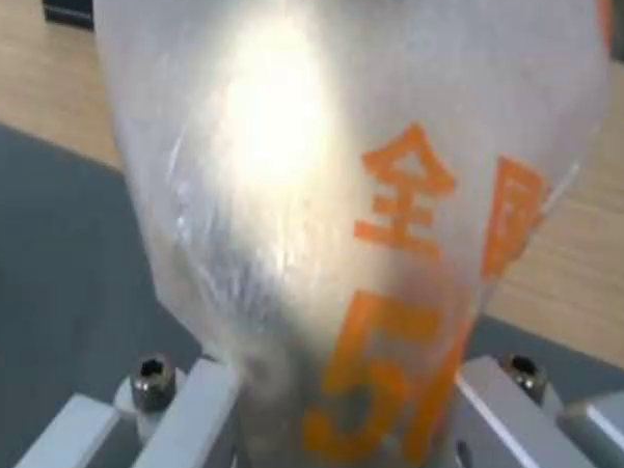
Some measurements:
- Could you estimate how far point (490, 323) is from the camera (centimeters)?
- Somewhere near 28 cm.
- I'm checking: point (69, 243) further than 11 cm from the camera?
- Yes.
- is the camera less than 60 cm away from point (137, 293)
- Yes.
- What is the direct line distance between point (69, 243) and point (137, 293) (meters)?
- Straight line: 0.04 m.
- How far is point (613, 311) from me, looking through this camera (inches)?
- I'd say 12 in.
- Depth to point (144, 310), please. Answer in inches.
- Somewhere near 10 in.
